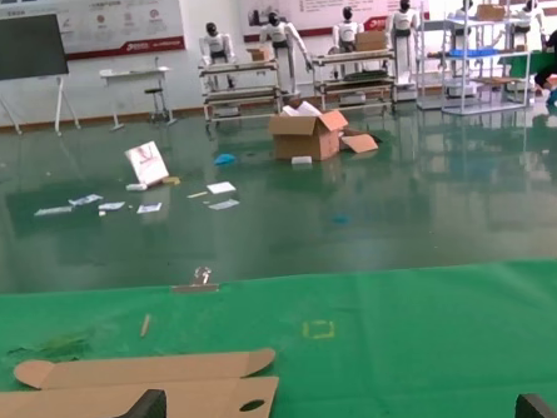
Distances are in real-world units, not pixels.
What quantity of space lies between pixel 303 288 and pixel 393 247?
6.910 feet

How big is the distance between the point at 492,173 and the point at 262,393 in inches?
150.26

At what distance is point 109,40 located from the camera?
21.800 feet

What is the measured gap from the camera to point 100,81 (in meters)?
6.887

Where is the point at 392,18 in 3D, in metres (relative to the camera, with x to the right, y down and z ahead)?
(1.544, -2.589, 6.477)

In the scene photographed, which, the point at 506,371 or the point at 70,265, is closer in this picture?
the point at 506,371

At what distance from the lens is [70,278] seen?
2.738 meters

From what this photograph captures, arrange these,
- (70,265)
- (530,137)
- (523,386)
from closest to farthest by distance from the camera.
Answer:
1. (523,386)
2. (70,265)
3. (530,137)

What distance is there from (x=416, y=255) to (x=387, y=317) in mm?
2081

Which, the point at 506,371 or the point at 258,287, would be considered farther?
the point at 258,287

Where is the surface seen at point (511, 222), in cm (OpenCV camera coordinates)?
(143.0, 8.2, 292.0)

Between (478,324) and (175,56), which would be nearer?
(478,324)

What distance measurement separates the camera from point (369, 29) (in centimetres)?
661.3

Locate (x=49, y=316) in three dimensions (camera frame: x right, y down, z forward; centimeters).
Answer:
(-33.5, 15.7, 74.3)

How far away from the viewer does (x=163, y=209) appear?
371.4 cm

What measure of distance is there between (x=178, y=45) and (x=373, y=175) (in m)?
3.966

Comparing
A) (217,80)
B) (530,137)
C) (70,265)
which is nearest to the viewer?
(70,265)

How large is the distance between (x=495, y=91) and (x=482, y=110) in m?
0.697

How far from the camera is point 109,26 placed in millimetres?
6581

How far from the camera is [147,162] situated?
4.095m

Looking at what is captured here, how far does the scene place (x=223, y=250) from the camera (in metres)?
2.920

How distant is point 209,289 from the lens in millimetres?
767

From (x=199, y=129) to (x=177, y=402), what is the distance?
6.164 meters
